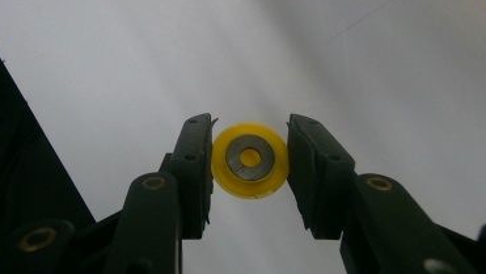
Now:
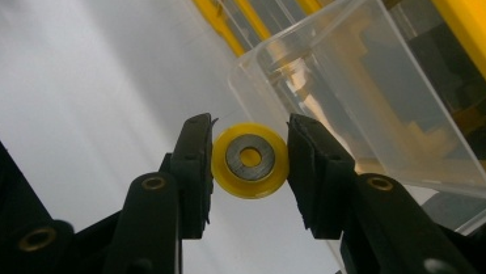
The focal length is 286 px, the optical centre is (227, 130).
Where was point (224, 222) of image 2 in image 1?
hidden
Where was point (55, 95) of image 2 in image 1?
out of view
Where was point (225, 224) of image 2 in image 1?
hidden
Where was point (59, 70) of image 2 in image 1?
out of view
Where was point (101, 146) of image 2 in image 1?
[162, 55]
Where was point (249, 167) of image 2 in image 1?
moved
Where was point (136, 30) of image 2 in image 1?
out of view
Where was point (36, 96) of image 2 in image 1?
out of view
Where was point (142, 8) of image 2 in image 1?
out of view
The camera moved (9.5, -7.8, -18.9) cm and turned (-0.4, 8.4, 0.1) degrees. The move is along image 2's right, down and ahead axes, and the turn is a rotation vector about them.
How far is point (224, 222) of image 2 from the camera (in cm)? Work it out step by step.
Match in image 1: hidden, so can't triangulate
Estimated depth ≈ 40.5 cm
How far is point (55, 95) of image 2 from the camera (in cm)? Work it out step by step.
Match in image 1: out of view, so can't triangulate
Estimated depth ≈ 38.9 cm
